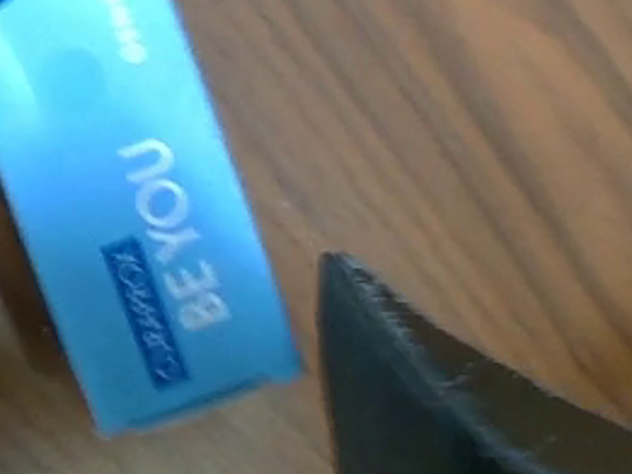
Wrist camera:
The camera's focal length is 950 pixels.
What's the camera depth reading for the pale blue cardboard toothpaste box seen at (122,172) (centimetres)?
13.1 cm

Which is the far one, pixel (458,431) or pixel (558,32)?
pixel (558,32)

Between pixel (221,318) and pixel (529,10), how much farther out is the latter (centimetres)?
6.9 cm

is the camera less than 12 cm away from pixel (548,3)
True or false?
false

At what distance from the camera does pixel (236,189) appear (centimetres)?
13.6 cm

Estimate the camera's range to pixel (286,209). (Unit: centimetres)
18.6 cm

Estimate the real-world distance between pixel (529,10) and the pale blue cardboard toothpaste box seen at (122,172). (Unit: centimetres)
11.3 cm

